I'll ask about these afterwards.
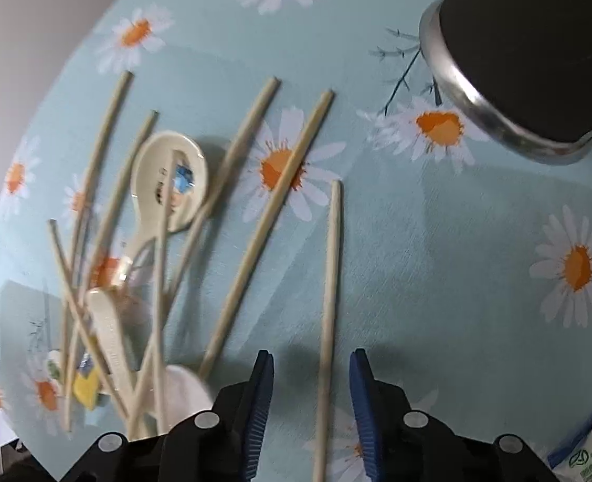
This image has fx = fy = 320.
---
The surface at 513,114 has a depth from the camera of 11.6 centimetres.
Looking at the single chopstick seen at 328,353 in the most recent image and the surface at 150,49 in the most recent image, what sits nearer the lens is the single chopstick seen at 328,353 in the most recent image.
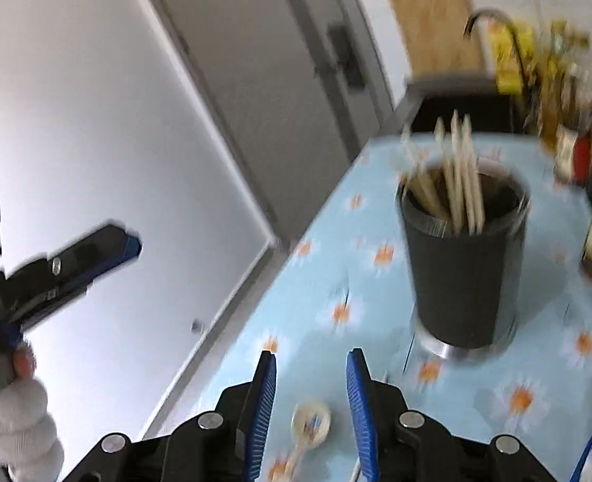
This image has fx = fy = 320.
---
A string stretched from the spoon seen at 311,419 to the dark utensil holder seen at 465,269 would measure 20.5 centimetres.
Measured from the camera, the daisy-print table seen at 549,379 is 21.3 centimetres away.
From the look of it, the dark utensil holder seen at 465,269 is 20.5 centimetres from the camera.
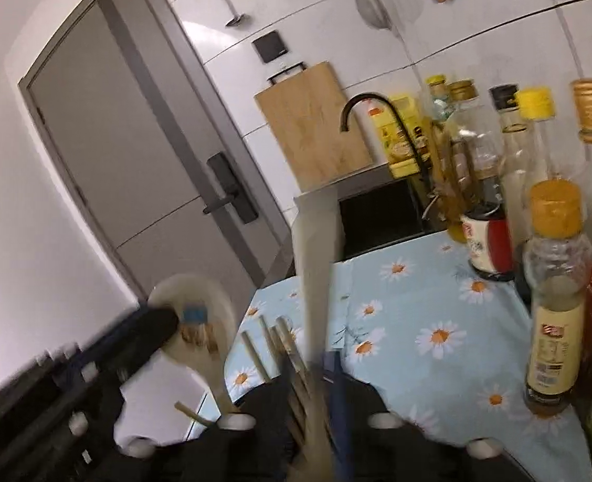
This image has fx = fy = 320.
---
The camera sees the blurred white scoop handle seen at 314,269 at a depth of 10.8 centimetres.
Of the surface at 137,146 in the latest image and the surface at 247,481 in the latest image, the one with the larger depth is the surface at 137,146 in the latest image.
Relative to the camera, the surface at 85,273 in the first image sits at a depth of 15.0 centimetres.
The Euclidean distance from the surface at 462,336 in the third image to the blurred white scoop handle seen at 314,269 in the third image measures 30.3 centimetres.
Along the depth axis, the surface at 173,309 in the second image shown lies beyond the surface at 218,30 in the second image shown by 31.9 centimetres.
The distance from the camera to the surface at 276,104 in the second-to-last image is 138.0 centimetres.
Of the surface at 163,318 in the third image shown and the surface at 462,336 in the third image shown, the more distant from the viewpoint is the surface at 462,336 in the third image shown.
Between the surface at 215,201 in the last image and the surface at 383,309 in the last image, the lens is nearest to the surface at 383,309 in the last image.
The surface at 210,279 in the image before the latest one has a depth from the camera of 171.5 centimetres.
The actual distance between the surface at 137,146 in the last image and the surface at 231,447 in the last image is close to 132.3 centimetres.
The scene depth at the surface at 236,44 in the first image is 15.0 centimetres.
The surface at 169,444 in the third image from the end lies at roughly 6.2 centimetres from the camera.
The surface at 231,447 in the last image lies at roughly 6.5 centimetres from the camera.
